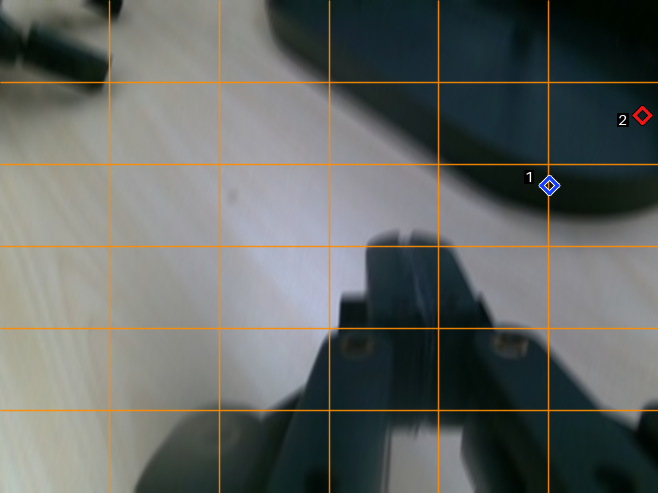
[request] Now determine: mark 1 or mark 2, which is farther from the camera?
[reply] mark 2
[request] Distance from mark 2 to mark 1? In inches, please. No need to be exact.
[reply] 4 in
